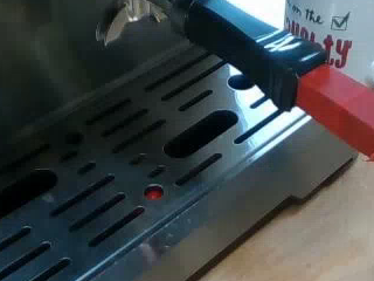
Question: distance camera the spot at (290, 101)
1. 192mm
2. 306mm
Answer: 2

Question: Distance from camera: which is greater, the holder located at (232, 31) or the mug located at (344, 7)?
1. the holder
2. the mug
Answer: 2

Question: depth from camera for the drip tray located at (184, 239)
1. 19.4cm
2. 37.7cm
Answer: 2

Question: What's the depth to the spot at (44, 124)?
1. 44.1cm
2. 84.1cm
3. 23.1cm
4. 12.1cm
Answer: 1

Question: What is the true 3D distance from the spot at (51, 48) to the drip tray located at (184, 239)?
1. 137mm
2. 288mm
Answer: 1

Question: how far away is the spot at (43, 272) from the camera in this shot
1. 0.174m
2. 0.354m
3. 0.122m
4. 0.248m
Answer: 2

